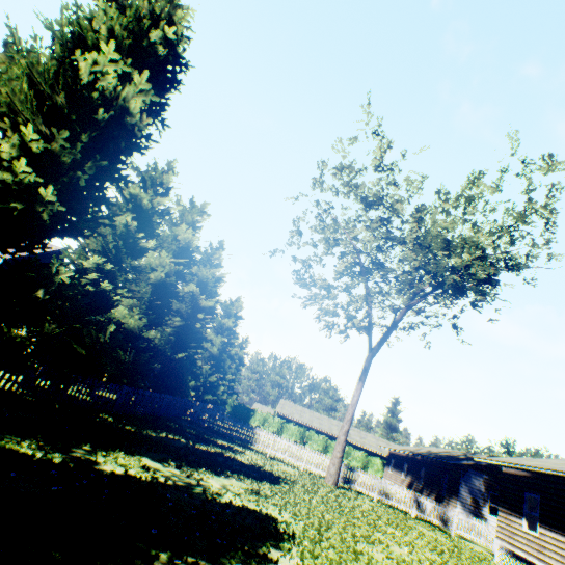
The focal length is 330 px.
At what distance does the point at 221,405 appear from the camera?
143ft

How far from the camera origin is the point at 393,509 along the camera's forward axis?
21.4 m

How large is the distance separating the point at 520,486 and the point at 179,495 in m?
17.6

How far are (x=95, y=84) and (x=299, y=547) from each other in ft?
40.9

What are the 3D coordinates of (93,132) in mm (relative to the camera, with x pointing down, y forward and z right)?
(-4026, 8872, -5070)

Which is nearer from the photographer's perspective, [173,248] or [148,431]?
[148,431]

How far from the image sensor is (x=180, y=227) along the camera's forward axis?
19.0 metres

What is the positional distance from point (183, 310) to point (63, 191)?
49.3 feet

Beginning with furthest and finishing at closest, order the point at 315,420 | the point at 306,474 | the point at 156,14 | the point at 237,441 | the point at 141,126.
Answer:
1. the point at 315,420
2. the point at 237,441
3. the point at 306,474
4. the point at 156,14
5. the point at 141,126

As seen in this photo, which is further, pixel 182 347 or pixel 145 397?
pixel 182 347

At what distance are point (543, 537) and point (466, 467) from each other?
12.1 meters

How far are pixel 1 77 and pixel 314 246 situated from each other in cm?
2096

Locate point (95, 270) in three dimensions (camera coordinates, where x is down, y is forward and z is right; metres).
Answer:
(-0.45, 12.83, -7.27)

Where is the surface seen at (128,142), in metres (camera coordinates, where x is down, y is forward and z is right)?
(-4.20, 9.95, -4.65)

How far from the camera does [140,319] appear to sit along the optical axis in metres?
18.1

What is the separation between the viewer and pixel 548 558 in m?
13.8

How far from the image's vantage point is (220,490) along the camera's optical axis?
29.7ft

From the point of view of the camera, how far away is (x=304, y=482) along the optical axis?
16.7m

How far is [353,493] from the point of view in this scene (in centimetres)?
2086

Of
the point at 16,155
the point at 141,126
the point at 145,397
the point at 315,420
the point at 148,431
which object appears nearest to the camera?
the point at 16,155

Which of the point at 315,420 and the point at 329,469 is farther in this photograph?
the point at 315,420

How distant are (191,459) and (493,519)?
25.1 meters

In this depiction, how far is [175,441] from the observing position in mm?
13425
